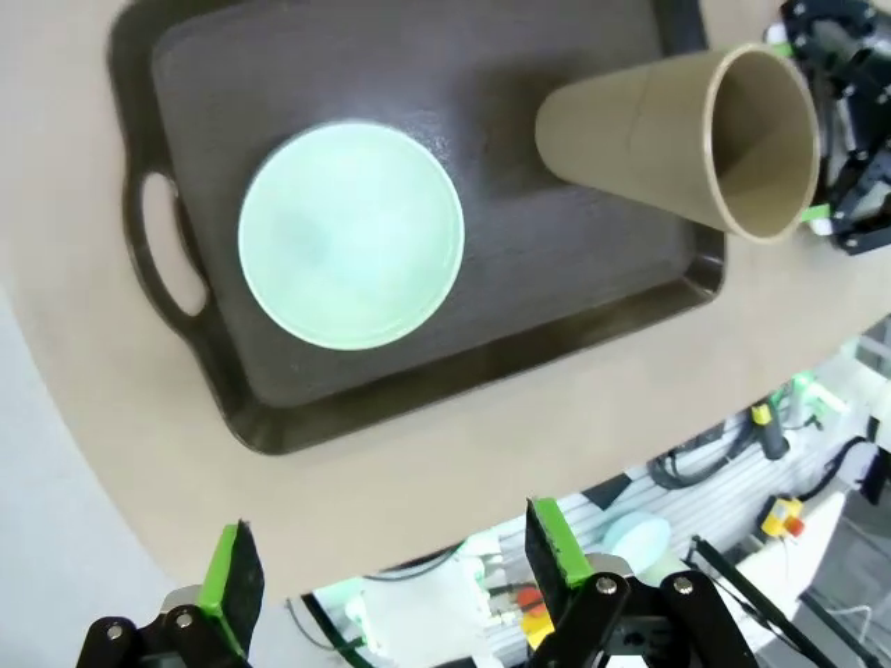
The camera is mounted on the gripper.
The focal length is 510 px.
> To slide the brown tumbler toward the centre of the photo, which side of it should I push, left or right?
Right.
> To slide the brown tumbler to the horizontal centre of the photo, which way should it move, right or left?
Left.
